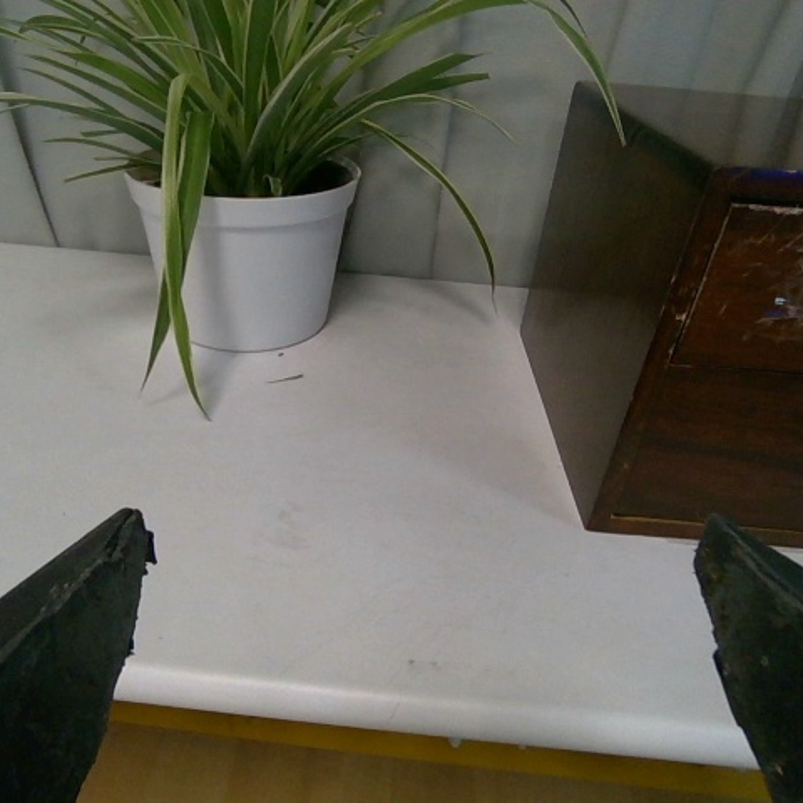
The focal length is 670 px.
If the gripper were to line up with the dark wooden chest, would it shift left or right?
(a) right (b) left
a
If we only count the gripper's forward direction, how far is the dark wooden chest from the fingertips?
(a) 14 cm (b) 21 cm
b
